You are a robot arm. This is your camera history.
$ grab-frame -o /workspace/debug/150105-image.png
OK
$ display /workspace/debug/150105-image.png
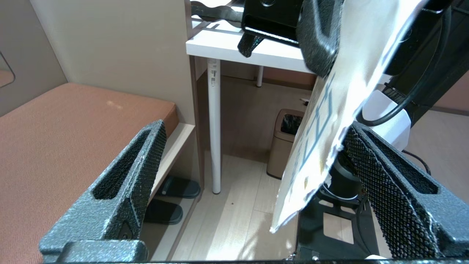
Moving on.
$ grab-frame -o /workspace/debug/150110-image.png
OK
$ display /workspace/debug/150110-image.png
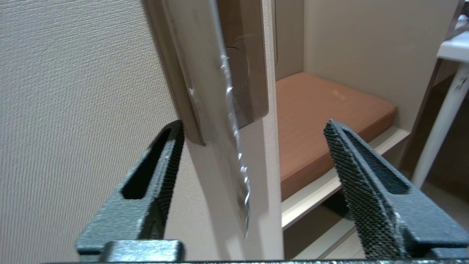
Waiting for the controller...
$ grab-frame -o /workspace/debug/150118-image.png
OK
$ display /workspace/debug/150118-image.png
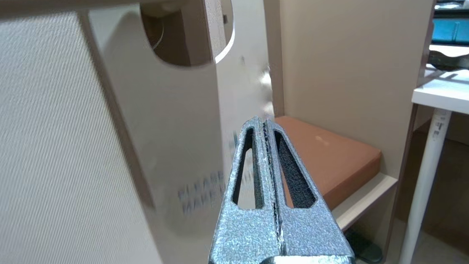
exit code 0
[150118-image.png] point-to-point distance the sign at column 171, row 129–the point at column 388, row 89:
77.9 centimetres.
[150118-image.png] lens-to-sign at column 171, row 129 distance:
15.1 centimetres.
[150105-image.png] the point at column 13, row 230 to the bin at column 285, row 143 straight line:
87.0 centimetres.
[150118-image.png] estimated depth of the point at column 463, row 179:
133.0 centimetres.
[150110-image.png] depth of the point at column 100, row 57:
14.1 centimetres.
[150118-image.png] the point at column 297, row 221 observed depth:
6.8 centimetres.
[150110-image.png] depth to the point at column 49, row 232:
16.8 centimetres.
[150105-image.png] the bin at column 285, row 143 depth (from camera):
102.3 centimetres.
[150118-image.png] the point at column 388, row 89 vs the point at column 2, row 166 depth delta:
60.6 centimetres.
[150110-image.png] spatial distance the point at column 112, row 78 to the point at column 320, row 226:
95.1 centimetres.
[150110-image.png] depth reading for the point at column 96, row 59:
14.0 centimetres.
